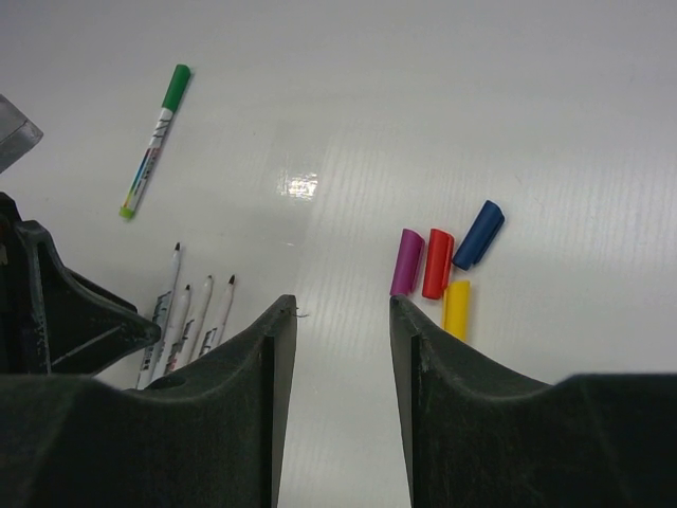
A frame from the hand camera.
The lateral shift required before the jaws line up with the magenta cap at (413, 243) is 4.2 centimeters right.
Centering the tool tip on the green cap at (182, 73) calls for a sideways translation of 14.1 centimeters left.
Ignoring sideways offset, the blue cap at (482, 232) is ahead of the fingertips along the gripper's axis by 7.9 centimeters.
